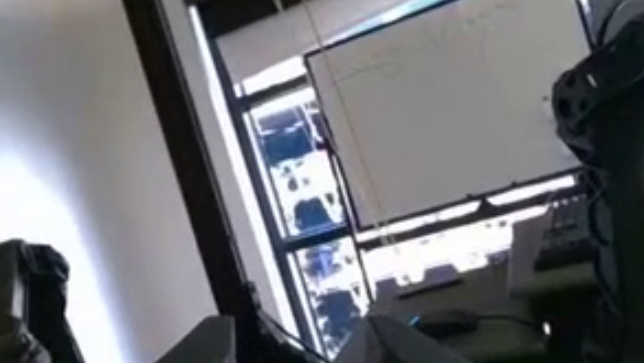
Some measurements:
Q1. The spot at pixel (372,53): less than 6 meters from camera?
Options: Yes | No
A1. Yes

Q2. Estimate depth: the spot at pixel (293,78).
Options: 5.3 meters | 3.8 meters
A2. 3.8 meters

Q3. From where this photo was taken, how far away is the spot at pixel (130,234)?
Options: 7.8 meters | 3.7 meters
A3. 3.7 meters

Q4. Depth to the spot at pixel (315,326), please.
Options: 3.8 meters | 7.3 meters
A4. 3.8 meters

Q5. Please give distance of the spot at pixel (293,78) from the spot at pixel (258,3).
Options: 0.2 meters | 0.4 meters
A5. 0.4 meters

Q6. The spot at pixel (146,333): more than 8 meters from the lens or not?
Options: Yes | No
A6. No

